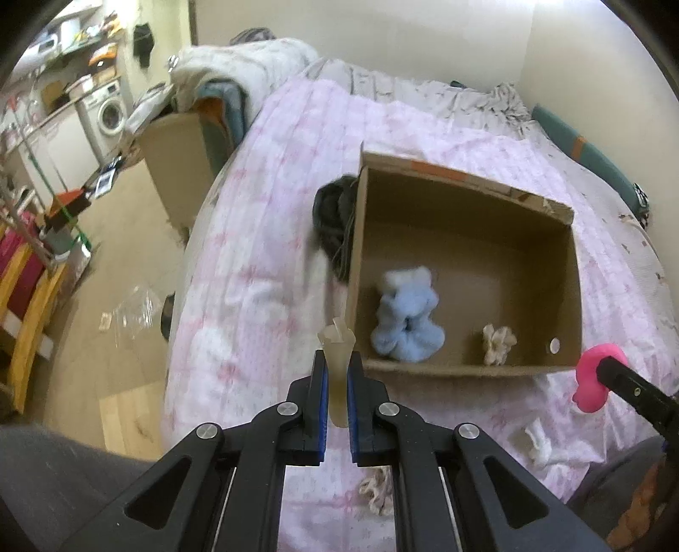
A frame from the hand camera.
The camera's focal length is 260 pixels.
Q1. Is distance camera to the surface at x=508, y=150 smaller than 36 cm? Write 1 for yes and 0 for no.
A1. 0

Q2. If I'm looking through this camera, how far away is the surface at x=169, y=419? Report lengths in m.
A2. About 0.229 m.

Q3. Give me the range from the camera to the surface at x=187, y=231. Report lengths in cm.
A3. About 97.4 cm.

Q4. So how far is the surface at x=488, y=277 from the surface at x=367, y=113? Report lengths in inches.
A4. About 26.6 in.

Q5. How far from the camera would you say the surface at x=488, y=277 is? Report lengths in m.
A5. About 0.319 m.

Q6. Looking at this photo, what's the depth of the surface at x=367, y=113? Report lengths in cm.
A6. About 69.9 cm.

